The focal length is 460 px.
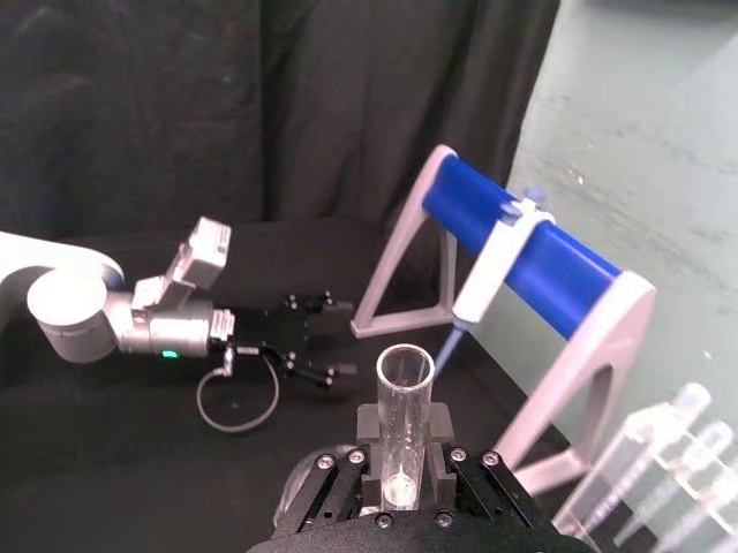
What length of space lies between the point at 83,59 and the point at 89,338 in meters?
0.448

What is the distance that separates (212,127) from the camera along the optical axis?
74.6cm

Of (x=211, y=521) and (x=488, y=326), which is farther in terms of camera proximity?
(x=488, y=326)

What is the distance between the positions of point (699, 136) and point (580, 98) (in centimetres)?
22.1

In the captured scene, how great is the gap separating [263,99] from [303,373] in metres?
0.522

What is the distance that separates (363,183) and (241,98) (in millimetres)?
294

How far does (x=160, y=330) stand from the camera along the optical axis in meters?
0.426

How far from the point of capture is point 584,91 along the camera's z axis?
2.620ft

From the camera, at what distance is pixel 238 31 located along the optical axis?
2.218 feet

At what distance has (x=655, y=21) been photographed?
67.4cm

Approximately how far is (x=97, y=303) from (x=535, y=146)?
822mm

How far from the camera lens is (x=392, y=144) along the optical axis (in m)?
0.885

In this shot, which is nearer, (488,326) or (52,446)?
(52,446)

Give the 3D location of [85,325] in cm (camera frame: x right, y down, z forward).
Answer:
(-24.9, 4.2, 39.8)

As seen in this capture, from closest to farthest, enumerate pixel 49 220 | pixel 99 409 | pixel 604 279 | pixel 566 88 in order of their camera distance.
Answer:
pixel 604 279 → pixel 99 409 → pixel 49 220 → pixel 566 88

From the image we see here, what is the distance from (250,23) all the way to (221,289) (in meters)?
0.405

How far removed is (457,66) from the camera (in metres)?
0.822

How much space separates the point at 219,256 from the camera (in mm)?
344

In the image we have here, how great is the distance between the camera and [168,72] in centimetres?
67.7

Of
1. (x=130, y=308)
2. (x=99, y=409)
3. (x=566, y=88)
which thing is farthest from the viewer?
(x=566, y=88)

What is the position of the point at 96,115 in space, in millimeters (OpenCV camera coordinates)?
(-410, -244, 678)

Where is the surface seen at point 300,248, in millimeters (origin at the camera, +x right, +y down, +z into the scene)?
(-125, -54, 840)
